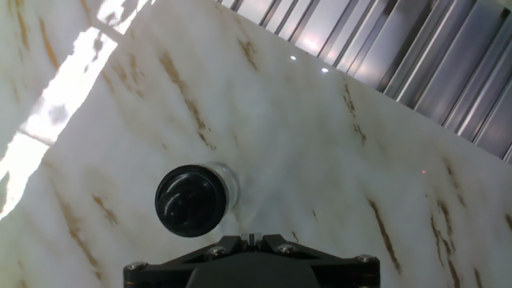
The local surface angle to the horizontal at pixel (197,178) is 35 degrees.
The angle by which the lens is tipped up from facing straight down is 3 degrees.
